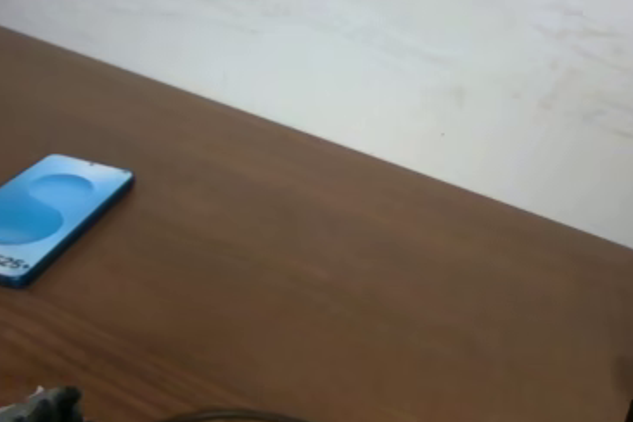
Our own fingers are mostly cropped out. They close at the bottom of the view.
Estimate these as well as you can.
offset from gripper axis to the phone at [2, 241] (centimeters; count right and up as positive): (-23.0, -9.4)
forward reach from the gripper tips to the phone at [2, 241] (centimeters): 24.7
